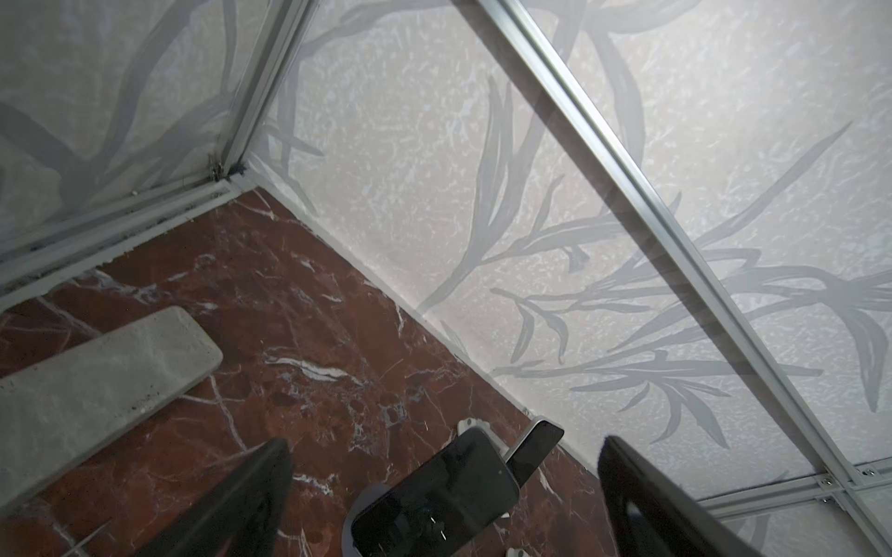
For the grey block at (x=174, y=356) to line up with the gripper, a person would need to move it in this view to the right.
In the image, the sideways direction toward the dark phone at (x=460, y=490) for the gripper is right.
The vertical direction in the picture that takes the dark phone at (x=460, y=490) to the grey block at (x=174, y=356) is up.
